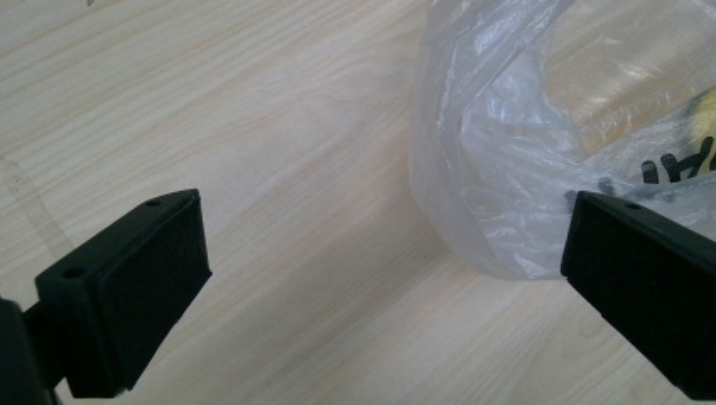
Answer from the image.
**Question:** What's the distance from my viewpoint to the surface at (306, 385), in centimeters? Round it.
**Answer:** It's about 17 centimeters away.

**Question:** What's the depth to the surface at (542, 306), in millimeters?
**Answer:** 184 millimeters or so.

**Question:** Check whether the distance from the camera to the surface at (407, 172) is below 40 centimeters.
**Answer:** yes

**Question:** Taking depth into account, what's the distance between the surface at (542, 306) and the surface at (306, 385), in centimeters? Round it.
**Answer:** The distance is about 12 centimeters.

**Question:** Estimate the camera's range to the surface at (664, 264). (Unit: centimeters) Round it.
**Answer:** I'd say 7 centimeters.

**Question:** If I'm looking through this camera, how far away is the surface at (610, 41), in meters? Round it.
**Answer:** The camera is 0.23 meters from the surface at (610, 41).

